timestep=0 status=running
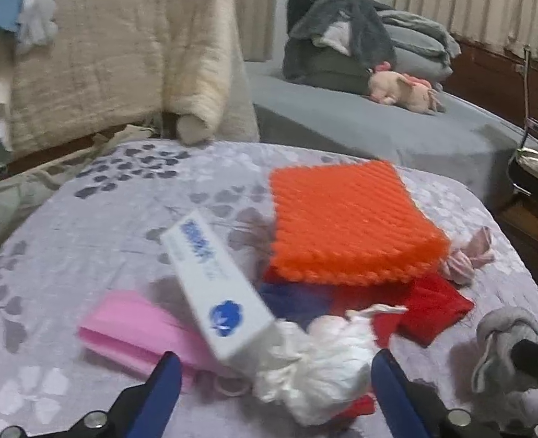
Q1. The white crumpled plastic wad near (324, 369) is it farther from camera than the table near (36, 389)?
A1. No

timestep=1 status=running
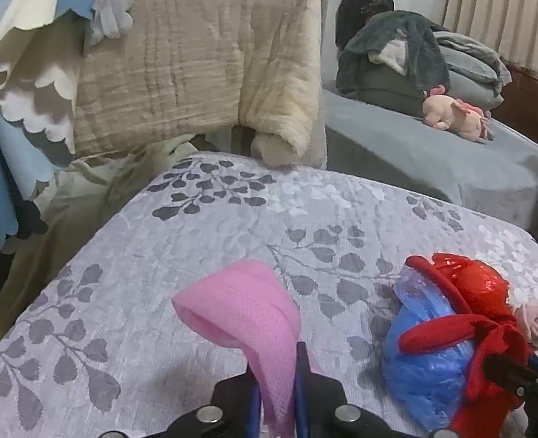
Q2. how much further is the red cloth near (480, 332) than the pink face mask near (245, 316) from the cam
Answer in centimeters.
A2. 7.2 centimetres

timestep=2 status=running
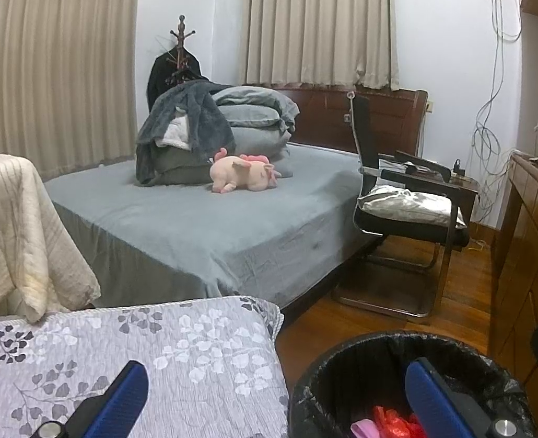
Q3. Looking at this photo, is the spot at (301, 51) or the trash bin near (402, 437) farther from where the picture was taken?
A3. The spot at (301, 51)

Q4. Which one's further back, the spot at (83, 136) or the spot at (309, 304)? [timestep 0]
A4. The spot at (83, 136)

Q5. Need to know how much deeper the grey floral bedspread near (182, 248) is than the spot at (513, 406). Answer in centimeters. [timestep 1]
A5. 15.8 centimetres

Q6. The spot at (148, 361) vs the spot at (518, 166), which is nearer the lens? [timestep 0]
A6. The spot at (148, 361)

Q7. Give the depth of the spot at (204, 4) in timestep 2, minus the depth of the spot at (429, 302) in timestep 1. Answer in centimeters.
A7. 266.6 centimetres

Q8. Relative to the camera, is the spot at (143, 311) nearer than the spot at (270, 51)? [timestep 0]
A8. Yes

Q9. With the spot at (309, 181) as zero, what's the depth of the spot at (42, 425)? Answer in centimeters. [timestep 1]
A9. -29.3 centimetres

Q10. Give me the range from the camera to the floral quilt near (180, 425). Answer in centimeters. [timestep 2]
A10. 32.0 centimetres

